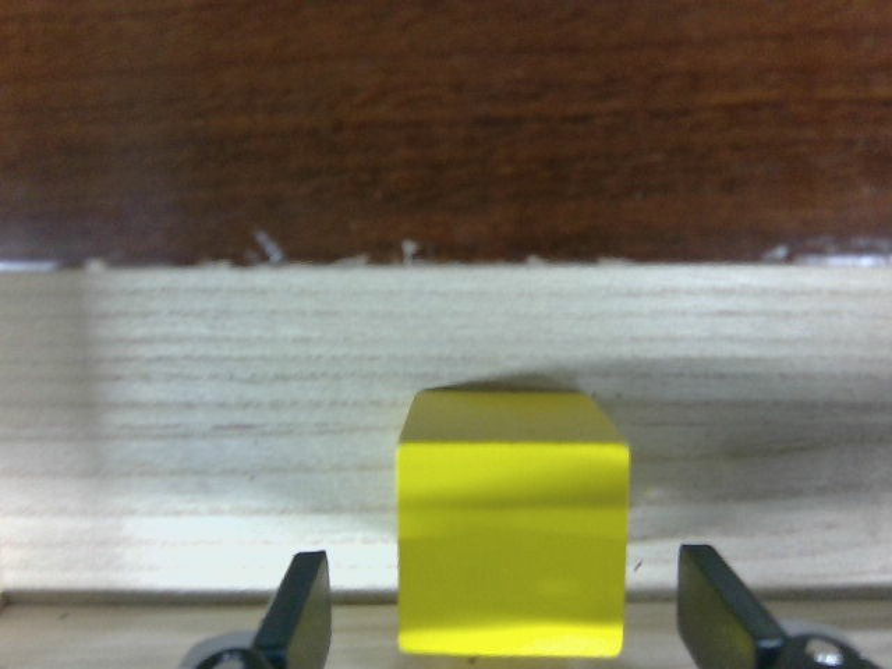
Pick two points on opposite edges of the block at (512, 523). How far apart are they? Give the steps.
True size ~ 4.8 cm
Endpoints: (399, 523), (626, 523)
Apparent size = 626 - 399 = 227 px
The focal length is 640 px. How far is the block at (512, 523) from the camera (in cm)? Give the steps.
Depth = focal length * true size / apparent size = 640 * 4.8 / 227 = 13.5 cm
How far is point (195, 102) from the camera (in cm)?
9.1
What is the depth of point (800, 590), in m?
0.192
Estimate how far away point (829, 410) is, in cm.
18.4
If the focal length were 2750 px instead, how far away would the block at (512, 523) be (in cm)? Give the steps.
Depth = focal length * true size / apparent size = 2750 * 4.8 / 227 = 58.1 cm
